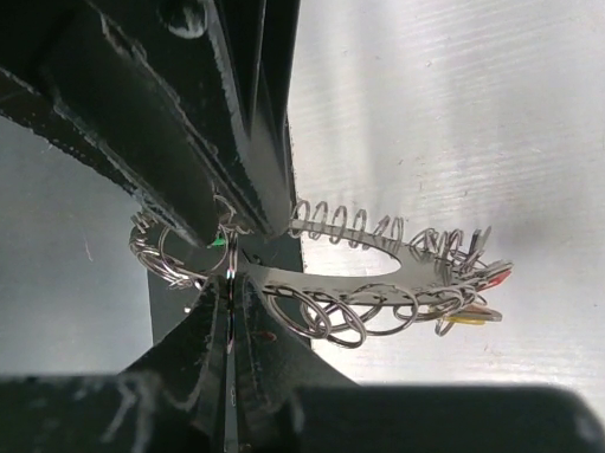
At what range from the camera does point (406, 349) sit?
0.321m

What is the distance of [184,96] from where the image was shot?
97 millimetres

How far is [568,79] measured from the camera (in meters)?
0.292

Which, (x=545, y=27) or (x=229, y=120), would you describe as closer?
(x=229, y=120)

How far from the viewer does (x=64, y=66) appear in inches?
3.51

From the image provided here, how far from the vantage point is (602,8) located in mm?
287

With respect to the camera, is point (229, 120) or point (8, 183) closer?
point (229, 120)

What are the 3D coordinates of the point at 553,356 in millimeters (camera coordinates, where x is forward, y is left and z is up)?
(294, -134, -70)

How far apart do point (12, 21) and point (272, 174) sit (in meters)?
0.074

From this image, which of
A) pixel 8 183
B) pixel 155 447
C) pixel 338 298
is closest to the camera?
pixel 155 447

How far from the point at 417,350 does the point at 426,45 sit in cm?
18.4

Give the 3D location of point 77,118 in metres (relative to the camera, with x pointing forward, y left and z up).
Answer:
(0.097, 0.045, 0.022)

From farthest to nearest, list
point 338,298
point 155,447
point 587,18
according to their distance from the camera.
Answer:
point 587,18 → point 338,298 → point 155,447

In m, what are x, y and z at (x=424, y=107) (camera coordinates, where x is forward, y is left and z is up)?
(0.317, -0.071, 0.072)

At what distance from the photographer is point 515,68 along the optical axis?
301mm

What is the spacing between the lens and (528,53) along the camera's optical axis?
0.979 feet

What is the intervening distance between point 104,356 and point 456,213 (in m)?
0.292

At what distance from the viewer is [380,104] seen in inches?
12.84

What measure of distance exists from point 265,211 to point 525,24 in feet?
0.769

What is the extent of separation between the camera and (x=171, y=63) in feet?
0.288

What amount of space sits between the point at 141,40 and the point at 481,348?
278mm

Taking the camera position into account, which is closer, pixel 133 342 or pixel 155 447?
pixel 155 447

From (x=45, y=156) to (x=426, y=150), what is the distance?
1.049 ft
